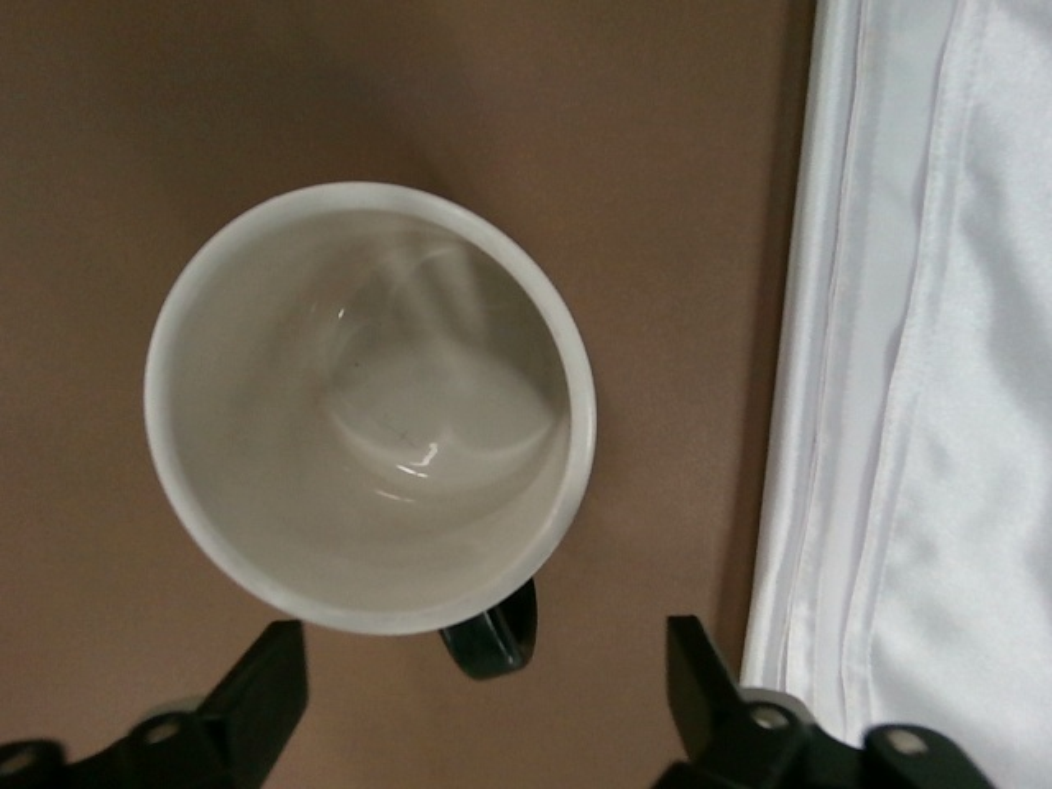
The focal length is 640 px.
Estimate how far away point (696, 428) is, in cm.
21.1
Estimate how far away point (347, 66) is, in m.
0.20
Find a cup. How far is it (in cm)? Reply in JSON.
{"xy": [370, 393], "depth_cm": 20.7}
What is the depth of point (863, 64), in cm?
18.0
